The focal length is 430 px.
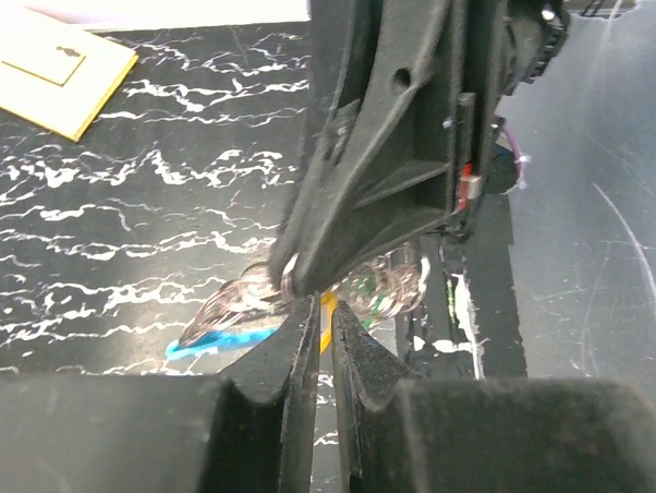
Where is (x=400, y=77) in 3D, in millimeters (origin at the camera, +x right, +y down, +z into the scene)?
(25, -58, 147)

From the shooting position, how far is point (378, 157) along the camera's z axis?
6.14 inches

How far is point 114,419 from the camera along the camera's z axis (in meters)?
0.031

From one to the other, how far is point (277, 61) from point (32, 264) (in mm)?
404

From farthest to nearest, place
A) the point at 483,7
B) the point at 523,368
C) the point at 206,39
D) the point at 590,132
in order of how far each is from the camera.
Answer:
the point at 206,39
the point at 590,132
the point at 523,368
the point at 483,7

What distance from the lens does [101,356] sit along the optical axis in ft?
1.523

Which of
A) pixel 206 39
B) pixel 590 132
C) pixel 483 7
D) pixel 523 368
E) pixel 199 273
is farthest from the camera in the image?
pixel 206 39

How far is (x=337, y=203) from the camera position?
0.142 meters

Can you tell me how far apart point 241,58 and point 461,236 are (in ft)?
1.255

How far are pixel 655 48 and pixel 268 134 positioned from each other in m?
0.544

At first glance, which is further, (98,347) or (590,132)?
(590,132)

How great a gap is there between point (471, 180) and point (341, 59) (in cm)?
7.3

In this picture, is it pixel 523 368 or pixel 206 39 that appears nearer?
pixel 523 368

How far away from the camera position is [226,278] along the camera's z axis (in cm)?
49.0

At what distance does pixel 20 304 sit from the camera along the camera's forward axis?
485 millimetres

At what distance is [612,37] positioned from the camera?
0.593 m

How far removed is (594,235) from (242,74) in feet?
1.610

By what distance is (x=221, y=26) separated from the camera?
24.08 inches

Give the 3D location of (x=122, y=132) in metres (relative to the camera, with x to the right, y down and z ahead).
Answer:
(-0.269, -0.149, 0.557)

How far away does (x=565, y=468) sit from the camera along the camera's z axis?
29mm

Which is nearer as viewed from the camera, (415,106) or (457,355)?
(415,106)

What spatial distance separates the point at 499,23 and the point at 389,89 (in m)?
0.050

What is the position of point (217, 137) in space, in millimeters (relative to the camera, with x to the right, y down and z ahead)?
(-142, -140, 551)
